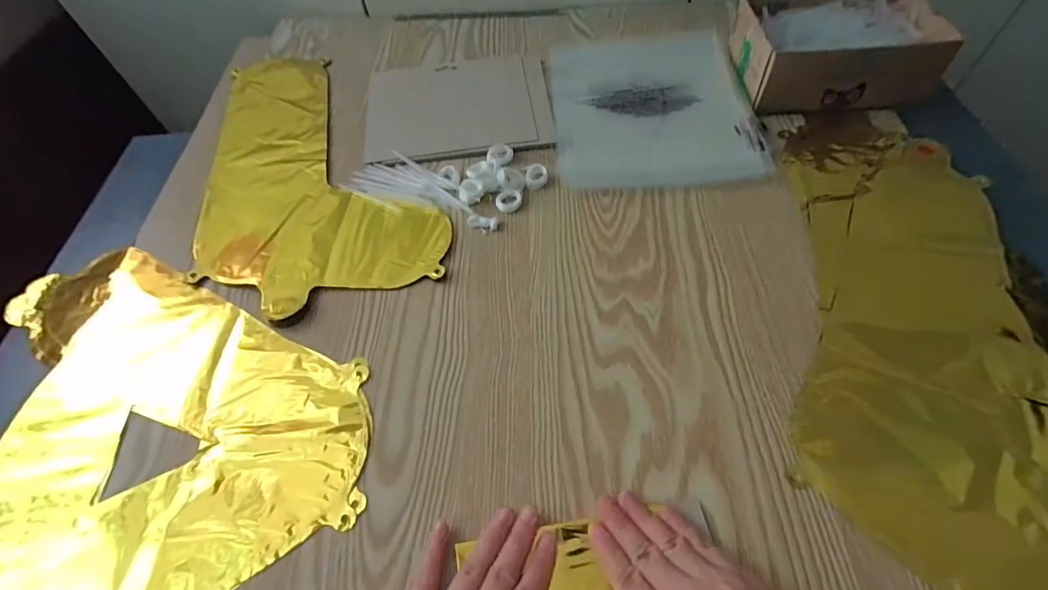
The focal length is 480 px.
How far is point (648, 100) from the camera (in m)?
0.54
